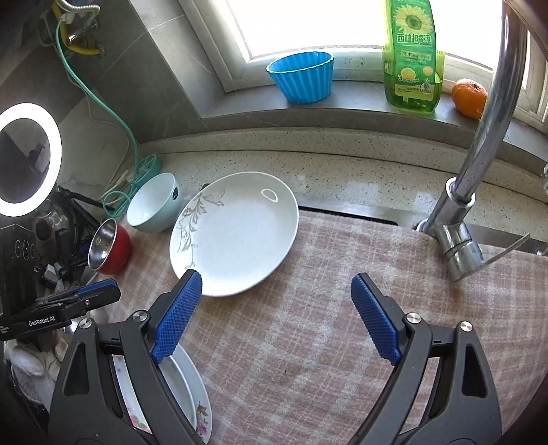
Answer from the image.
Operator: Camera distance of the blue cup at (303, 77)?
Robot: 26 centimeters
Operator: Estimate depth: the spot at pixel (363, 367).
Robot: 15 centimeters
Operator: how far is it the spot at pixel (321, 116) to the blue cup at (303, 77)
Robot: 7 centimeters
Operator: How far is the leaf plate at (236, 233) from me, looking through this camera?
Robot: 28 centimeters
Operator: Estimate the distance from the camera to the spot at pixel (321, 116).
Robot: 30 centimeters
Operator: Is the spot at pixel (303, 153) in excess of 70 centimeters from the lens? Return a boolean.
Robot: false
